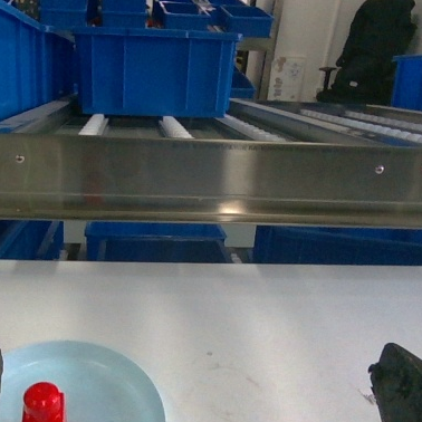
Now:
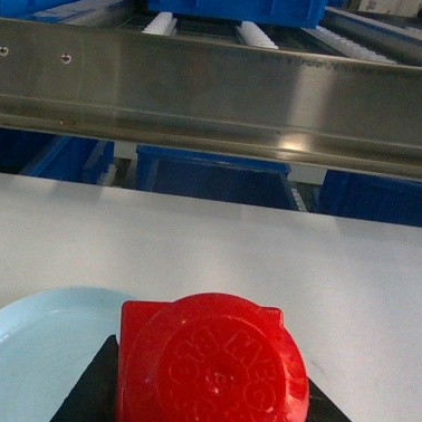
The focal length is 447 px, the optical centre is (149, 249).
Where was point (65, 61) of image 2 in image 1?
[19, 161]
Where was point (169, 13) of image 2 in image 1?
[100, 115]
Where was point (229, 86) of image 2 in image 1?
[152, 168]
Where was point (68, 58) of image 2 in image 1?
[21, 158]
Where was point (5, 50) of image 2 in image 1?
out of view
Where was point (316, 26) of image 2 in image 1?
[224, 115]
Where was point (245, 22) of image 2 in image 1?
[165, 117]
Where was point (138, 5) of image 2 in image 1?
[74, 109]
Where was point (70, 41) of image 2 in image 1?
[22, 145]
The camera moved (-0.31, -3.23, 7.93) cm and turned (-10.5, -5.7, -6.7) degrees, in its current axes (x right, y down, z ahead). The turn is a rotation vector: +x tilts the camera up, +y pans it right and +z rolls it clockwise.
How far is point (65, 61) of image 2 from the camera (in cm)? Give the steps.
In image 1: (19, 161)
Lens distortion: small
Corrected for the turn = (19, 161) rotated by (10.5, 5.7, 6.7) degrees = (76, 62)
Shift in x = 76 − 65 = 11 px
Pixels from centre = 76 − 149 = -73 px
Depth = (focal length × move right − pixels from centre × move ahead) / shift = (447 × (-0.31) − (-73) × 7.93) / 11 = (-138.57 − (-578.89)) / 11 = 440.32 / 11 = 40.0 cm
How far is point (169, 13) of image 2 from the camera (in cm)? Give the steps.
In image 1: (100, 115)
Lens distortion: small
Corrected for the turn = (100, 115) rotated by (10.5, 5.7, 6.7) degrees = (165, 18)
Shift in y = 18 − 13 = 5 px, too small to triangulate
Depth by eye ≈ 80.1 cm
